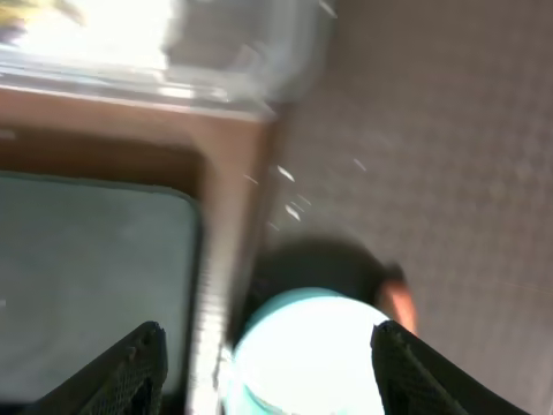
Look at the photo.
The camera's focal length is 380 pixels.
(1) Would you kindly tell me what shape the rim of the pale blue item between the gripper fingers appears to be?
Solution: Its rim appears to be round.
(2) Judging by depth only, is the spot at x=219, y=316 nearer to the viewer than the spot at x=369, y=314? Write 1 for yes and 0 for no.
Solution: 0
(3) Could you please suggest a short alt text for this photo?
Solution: Two black gripper fingers reach toward a pale blue container, with a clear plastic container and a dark panel nearby.
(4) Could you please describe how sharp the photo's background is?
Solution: Blurry and out of focus
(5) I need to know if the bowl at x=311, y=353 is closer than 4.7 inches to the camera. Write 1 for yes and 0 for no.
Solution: 0
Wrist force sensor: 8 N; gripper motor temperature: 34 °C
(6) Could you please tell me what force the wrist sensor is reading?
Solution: The wrist force sensor is reading 8 N.
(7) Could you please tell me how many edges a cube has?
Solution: Twelve edges
